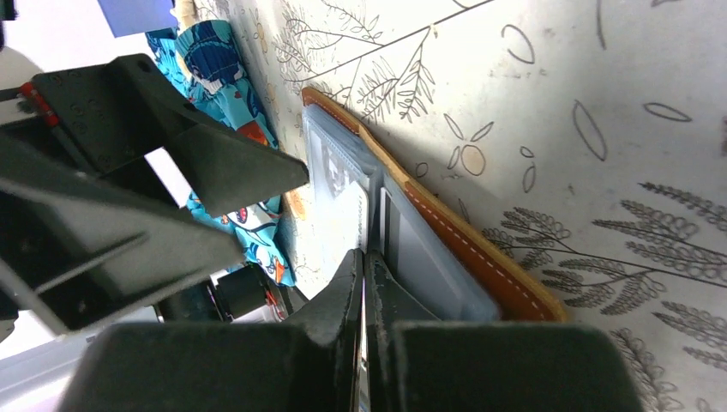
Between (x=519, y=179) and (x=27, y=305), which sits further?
(x=27, y=305)

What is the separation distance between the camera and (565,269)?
3.65 inches

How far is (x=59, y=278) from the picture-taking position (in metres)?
0.135

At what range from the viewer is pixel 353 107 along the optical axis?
155 millimetres

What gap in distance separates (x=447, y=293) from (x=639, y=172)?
0.187ft

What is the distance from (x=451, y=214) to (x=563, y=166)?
3.7 cm

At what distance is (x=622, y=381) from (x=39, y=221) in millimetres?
178

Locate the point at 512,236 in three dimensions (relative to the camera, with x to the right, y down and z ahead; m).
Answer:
(0.041, 0.007, 0.104)

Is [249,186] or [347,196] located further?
[249,186]

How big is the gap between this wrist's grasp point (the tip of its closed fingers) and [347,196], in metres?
0.025

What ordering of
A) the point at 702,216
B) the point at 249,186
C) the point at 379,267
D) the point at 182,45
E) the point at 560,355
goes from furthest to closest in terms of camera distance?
the point at 182,45 → the point at 249,186 → the point at 379,267 → the point at 702,216 → the point at 560,355

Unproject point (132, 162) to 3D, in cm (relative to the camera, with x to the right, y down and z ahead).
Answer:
(-12.9, -2.6, 20.2)

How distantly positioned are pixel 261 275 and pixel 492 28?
1.587ft

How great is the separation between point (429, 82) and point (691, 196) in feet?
0.230

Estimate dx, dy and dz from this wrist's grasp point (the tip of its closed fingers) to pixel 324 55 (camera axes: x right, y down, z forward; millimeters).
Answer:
(-18, -85, 11)

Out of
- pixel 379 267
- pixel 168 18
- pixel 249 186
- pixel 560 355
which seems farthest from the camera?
pixel 168 18

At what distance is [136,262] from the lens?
138 millimetres

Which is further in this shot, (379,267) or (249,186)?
(249,186)

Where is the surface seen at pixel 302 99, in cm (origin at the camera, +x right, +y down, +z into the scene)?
(-3.5, -6.0, 20.0)

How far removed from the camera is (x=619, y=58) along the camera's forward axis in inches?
2.61

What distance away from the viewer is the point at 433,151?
0.395 feet

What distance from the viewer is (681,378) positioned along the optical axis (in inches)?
3.04

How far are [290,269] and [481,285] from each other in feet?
0.974

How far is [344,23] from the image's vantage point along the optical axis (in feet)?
0.454

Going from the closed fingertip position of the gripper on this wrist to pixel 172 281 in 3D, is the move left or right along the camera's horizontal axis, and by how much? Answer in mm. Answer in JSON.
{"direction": "left", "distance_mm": 73}

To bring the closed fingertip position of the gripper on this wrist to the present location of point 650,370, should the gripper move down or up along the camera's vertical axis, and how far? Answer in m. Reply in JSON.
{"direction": "down", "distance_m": 0.018}

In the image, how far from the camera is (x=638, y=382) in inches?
3.40
